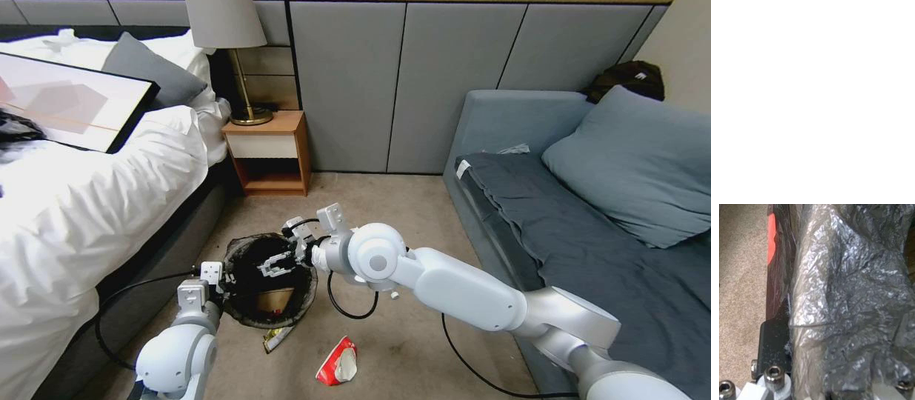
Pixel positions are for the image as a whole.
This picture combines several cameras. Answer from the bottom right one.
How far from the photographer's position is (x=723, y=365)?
1.803 feet

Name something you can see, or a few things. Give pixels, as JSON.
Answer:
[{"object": "bin", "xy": [852, 258]}]

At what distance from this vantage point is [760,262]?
702mm

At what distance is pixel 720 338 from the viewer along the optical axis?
23.15 inches

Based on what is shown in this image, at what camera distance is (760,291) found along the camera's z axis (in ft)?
2.11

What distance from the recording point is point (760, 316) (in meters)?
0.60

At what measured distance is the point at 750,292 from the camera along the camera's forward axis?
65.0 cm
